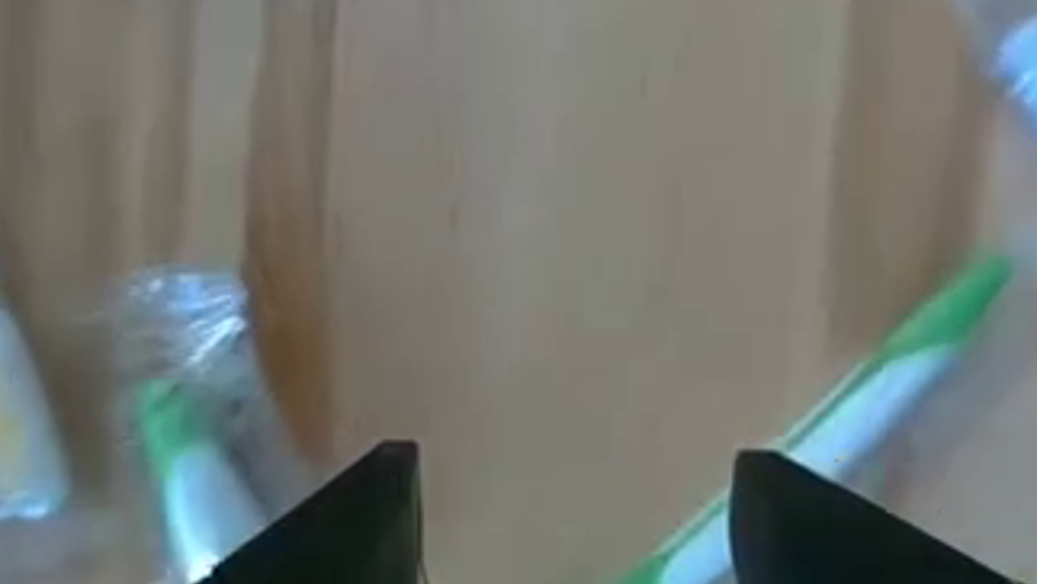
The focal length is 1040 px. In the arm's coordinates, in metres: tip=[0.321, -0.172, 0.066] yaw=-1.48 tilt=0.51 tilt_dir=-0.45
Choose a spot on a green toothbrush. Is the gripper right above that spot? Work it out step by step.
Green toothbrush: pixel (884, 386)
Spot straight below the gripper: (455, 481)
Offset right in the image ≈ 0.074 m
Offset up in the image ≈ 0.015 m
Image right, in the arm's axes = (cos(yaw), sin(yaw)) = (cos(-1.48), sin(-1.48)) = (0.091, -0.996)
Image up, in the arm's axes = (-sin(yaw), cos(yaw)) = (0.996, 0.091)
Move = offset right × image right + offset up × image up = 0.074 × (0.091, -0.996) + 0.015 × (0.996, 0.091) = (0.022, -0.072) m
Goal = tip + move = (0.321, -0.172) + (0.022, -0.072) = (0.343, -0.244) m
Distance to move = √(0.022² + (-0.072)²) = 0.075 m
Lined up (within 0.02 m)? 0.075 ≥ 0.02, so no
